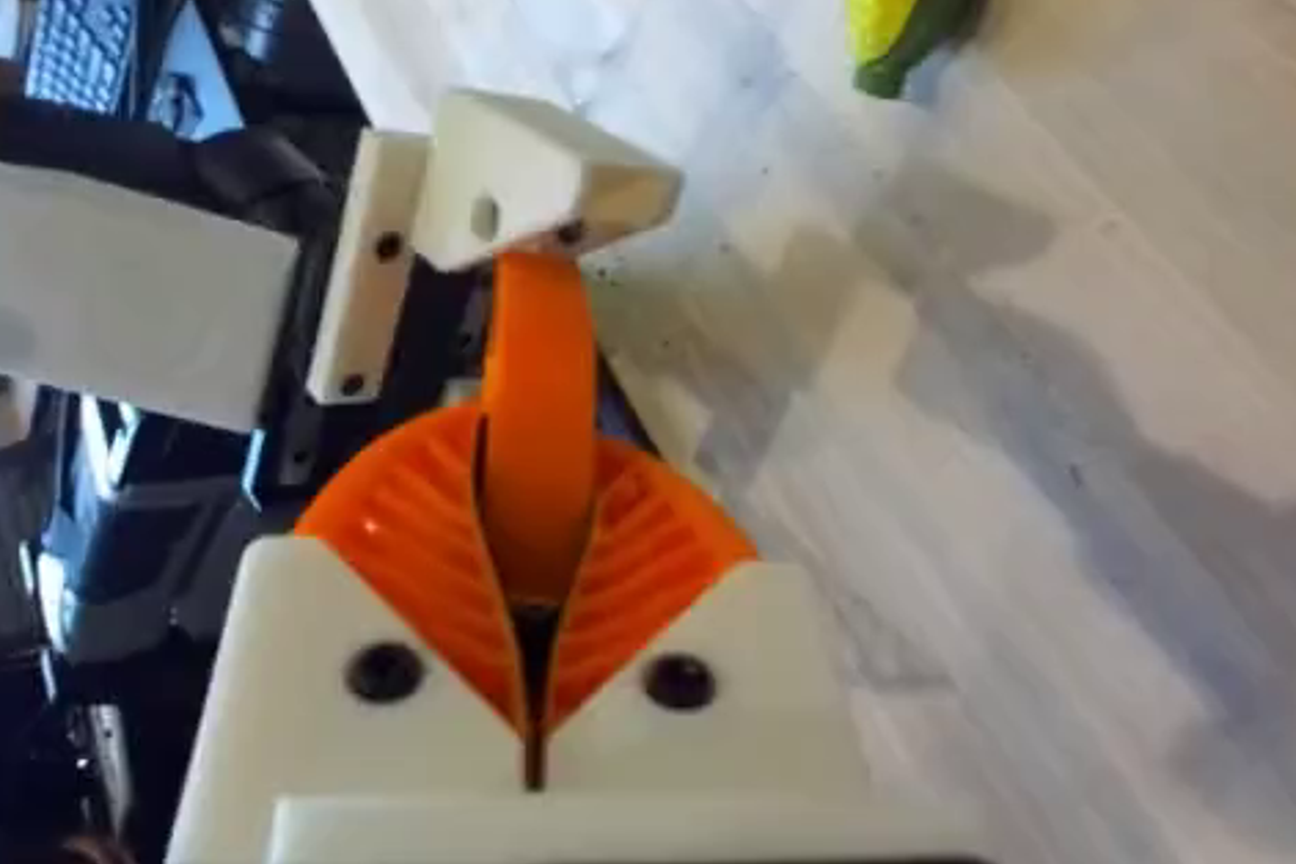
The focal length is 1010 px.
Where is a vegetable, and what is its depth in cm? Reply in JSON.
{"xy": [909, 9], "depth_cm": 29.9}
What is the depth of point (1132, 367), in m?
0.28
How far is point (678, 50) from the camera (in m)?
0.41
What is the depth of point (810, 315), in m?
0.36
